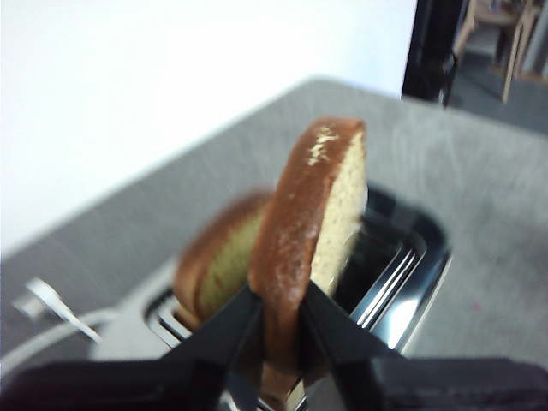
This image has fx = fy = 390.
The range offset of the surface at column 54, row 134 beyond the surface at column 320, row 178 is 41.8 centimeters.
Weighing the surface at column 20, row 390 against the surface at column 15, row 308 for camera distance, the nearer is the surface at column 20, row 390.
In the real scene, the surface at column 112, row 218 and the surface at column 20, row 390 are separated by 58.8 centimeters, point to point.
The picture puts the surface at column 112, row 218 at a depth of 59.7 centimeters.
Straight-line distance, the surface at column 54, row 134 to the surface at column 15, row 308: 22.9 centimeters.
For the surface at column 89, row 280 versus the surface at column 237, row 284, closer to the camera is the surface at column 237, row 284.
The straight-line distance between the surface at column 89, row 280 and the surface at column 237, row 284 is 33.7 centimeters.
